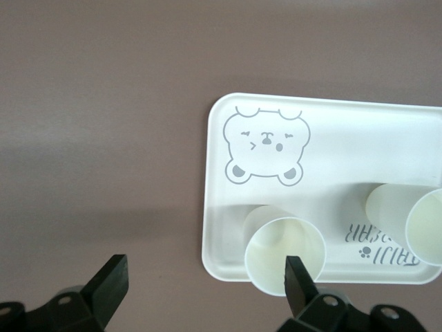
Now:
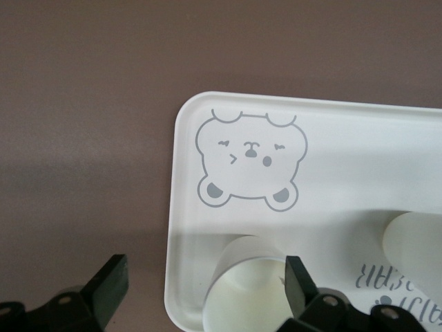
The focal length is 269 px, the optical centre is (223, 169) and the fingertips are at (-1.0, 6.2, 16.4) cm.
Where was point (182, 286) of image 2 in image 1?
[214, 246]
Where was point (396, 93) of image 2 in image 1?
[378, 92]
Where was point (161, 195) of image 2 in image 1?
[196, 176]
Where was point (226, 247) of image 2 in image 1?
[248, 215]
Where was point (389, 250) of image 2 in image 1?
[370, 213]
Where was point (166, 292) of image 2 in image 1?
[203, 251]
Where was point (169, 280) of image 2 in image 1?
[205, 242]
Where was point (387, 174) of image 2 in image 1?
[370, 155]
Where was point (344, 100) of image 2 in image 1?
[339, 99]
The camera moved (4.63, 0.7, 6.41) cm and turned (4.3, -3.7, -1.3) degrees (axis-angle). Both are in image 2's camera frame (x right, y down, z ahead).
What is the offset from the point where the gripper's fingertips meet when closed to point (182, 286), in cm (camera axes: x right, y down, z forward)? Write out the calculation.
Same point in image 1: (214, 246)
Lens distortion: small
Without the rotation = (214, 246) rotated by (-4.3, 3.7, 1.3) degrees = (229, 268)
Shift in x = 229 - 182 = 47 px
Pixels from centre = 229 - 223 = 6 px
Depth = (focal length * move right - pixels from centre * move ahead) / shift = (269 * 4.63 - 6 * 6.41) / 47 = (1245.47 - 38.46) / 47 = 1207.01 / 47 = 25.7 cm
Right of the camera ≈ -3.9 cm
Down from the camera ≈ 11.4 cm
Offset = (right, down, depth) - fingertips = (-3.9, 11.4, 25.7) - (-1.0, 6.2, 16.4) = (-2.9, 5.2, 9.3) cm
Would closing now pinch that exact spot? no
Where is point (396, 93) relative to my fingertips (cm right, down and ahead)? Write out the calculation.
Same point in image 1: (378, 92)
Lens distortion: small
Without the rotation = (378, 92) rotated by (-4.3, 3.7, 1.3) degrees = (400, 115)
Shift in y = 115 - 93 = 22 px
Pixels from centre = 115 - 169 = -54 px
Depth = (focal length * move down - pixels from centre * move ahead) / shift = (269 * 0.7 - (-54) * 6.41) / 22 = (188.3 - (-346.14)) / 22 = 534.44 / 22 = 24.3 cm
Right of the camera ≈ 15.9 cm
Down from the camera ≈ -6.9 cm
Offset = (right, down, depth) - fingertips = (15.9, -6.9, 24.3) - (-1.0, 6.2, 16.4) = (16.9, -13.1, 7.9) cm
Would closing now pinch that exact spot? no
